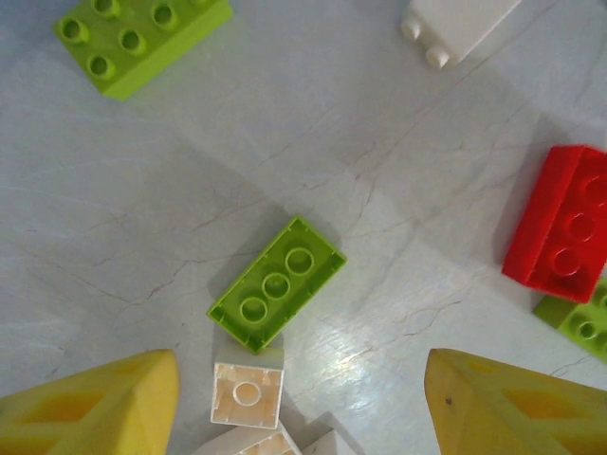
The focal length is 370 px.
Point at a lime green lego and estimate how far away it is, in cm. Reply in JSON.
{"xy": [300, 261], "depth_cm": 17.2}
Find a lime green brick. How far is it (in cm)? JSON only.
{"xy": [582, 322], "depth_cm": 16.6}
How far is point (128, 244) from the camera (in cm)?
18.0
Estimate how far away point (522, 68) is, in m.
0.166
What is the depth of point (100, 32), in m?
0.143
